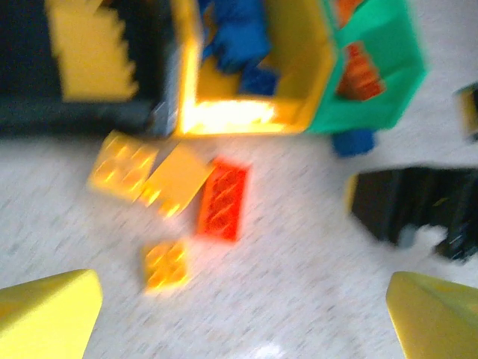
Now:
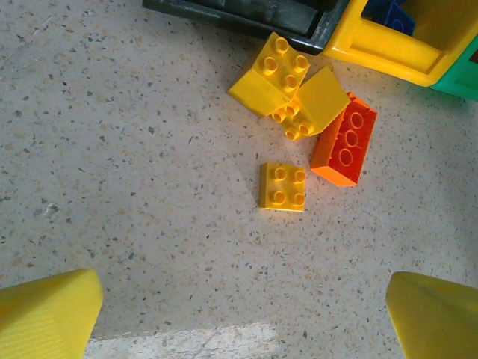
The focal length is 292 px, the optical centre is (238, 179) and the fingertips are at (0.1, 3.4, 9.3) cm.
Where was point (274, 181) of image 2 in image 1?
[149, 264]
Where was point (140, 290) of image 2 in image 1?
out of view
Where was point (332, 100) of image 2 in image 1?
[190, 176]
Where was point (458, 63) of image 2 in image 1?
[324, 105]
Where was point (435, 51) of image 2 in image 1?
[294, 102]
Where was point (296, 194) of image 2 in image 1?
[174, 271]
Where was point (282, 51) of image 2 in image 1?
[117, 153]
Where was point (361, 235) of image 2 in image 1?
[264, 282]
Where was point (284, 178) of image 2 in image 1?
[159, 259]
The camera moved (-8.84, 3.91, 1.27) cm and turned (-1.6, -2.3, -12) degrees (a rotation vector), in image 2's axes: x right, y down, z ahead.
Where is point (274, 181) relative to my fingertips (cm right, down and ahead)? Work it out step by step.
Same point in image 1: (149, 264)
Lens distortion: small
Without the rotation = (149, 264) rotated by (1.6, 2.3, 12) degrees = (148, 236)
Shift in x = 148 - 274 = -126 px
Pixels from centre = 148 - 238 = -90 px
Depth = (focal length * move right - pixels from centre * move ahead) / shift = (292 * (-8.84) - (-90) * 1.27) / (-126) = (-2581.28 - (-114.3)) / (-126) = -2466.98 / (-126) = 19.6 cm
Right of the camera = (x - centre x) * depth / focal length = (274 - 238) * 19.6 / 292 = 2.4 cm
Down from the camera = (y - centre y) * depth / focal length = (181 - 179) * 19.6 / 292 = 0.1 cm
Offset = (right, down, depth) - fingertips = (2.4, 0.1, 19.6) - (0.1, 3.4, 9.3) = (2.3, -3.3, 10.3) cm
If I closed now, would that point be between the fingertips? no
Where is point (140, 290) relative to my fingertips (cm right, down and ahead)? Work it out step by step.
Same point in image 1: out of view, so can't triangulate
Depth ~ 16.5 cm
Right of the camera = (x - centre x) * depth / focal length = (140 - 238) * 16.5 / 292 = -5.5 cm
Down from the camera = (y - centre y) * depth / focal length = (290 - 179) * 16.5 / 292 = 6.3 cm
Offset = (right, down, depth) - fingertips = (-5.5, 6.3, 16.5) - (0.1, 3.4, 9.3) = (-5.6, 2.9, 7.2) cm
If I closed now, would that point be between the fingertips? no
